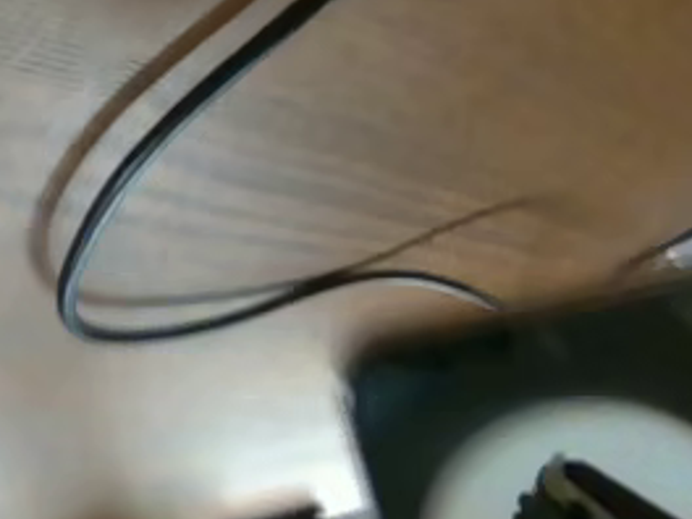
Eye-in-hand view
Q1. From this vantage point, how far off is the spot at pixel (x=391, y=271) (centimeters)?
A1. 32.0

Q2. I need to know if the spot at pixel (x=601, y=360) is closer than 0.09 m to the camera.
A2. no

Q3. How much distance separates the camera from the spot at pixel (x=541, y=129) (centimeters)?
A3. 27.7

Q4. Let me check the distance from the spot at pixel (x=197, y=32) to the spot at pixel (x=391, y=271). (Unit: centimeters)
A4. 17.4

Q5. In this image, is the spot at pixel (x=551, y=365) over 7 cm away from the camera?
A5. yes

